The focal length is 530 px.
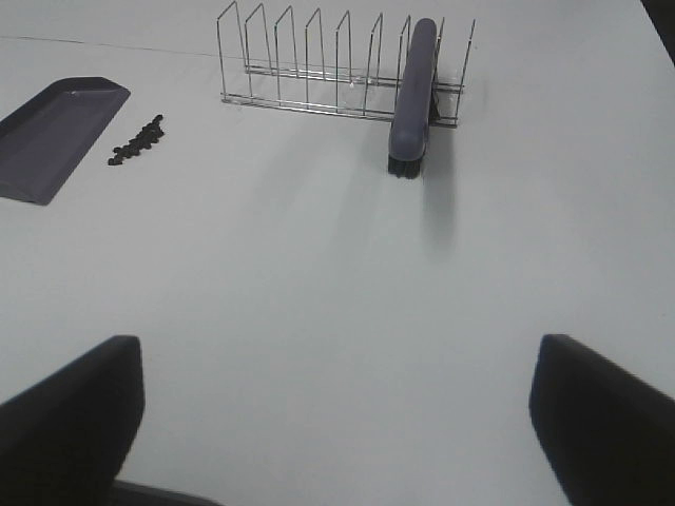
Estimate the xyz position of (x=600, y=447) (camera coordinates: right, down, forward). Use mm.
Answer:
(47, 38, 95)

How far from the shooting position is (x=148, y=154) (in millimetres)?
613

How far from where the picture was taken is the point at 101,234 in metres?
0.52

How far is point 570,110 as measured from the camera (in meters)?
0.67

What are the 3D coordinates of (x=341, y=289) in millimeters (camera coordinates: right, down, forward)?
(3, 48, 469)

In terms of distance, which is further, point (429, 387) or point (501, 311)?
point (501, 311)

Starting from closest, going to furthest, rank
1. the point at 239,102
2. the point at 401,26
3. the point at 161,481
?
the point at 161,481, the point at 239,102, the point at 401,26

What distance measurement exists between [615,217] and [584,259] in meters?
0.07

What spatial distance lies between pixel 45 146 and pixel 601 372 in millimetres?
668

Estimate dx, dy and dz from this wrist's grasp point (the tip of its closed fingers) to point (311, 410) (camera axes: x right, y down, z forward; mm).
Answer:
(-19, 98, 268)

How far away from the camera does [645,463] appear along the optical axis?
0.08 meters

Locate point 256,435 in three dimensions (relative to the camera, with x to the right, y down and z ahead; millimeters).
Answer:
(-57, 142, 376)

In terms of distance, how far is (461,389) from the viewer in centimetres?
39.9

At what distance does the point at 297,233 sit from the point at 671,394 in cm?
33.5

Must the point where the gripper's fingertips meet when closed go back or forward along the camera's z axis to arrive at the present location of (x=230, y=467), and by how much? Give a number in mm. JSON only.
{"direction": "forward", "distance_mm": 240}

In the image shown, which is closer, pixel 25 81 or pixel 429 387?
pixel 429 387

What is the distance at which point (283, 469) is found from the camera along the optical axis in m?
0.36

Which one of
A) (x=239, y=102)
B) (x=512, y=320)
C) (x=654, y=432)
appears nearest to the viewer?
(x=654, y=432)

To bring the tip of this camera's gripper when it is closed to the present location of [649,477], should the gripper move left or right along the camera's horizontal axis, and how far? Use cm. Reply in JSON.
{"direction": "right", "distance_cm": 4.7}

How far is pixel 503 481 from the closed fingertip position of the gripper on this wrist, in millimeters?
289

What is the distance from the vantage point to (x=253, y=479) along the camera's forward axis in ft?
1.17

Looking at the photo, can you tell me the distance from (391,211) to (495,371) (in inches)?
7.70

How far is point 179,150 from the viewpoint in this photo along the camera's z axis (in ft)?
2.03

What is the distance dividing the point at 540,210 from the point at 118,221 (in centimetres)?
42.6

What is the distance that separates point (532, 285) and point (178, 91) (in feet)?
1.69

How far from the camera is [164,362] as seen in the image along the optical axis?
418 mm
